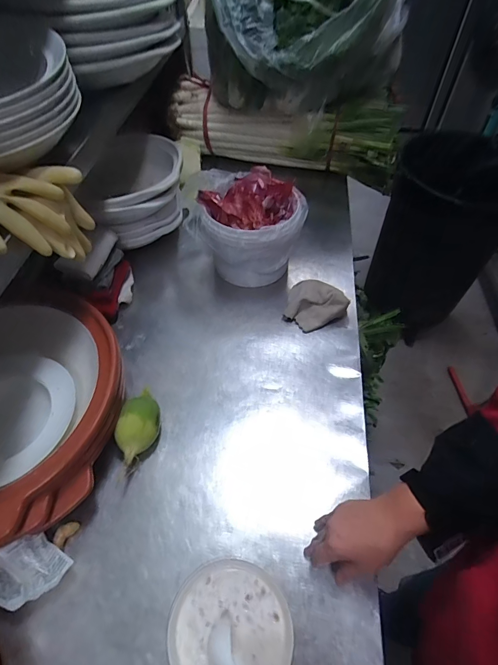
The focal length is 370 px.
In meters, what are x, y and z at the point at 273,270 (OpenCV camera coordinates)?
(0.052, -0.134, 0.793)

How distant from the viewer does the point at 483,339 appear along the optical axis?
1.66 metres

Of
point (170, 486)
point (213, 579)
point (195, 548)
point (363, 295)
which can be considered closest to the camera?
point (213, 579)

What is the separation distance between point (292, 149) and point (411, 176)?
437 mm

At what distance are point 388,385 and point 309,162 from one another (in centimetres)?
102.5

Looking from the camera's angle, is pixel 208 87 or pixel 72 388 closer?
pixel 72 388

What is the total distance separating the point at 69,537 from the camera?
1.730ft

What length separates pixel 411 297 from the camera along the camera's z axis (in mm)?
1494

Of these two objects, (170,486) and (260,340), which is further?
(260,340)

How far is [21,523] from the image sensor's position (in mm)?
457

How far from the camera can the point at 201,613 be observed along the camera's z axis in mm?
435

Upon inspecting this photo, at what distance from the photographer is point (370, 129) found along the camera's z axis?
0.97m

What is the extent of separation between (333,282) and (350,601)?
57.6 cm

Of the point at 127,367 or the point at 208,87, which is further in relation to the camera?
the point at 208,87

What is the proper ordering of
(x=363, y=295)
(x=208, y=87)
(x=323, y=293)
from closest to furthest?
(x=323, y=293) < (x=208, y=87) < (x=363, y=295)

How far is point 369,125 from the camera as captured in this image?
0.96 metres

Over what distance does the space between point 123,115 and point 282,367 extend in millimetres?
621

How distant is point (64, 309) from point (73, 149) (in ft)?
0.88

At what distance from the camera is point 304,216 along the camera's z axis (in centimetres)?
77.0

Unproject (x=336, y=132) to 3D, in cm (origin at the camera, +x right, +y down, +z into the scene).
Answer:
(22.9, -52.5, 96.8)

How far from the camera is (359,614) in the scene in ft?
1.53

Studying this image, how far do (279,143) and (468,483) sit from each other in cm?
95.9

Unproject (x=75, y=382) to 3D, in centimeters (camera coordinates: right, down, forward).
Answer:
(-28.0, 8.1, 59.6)
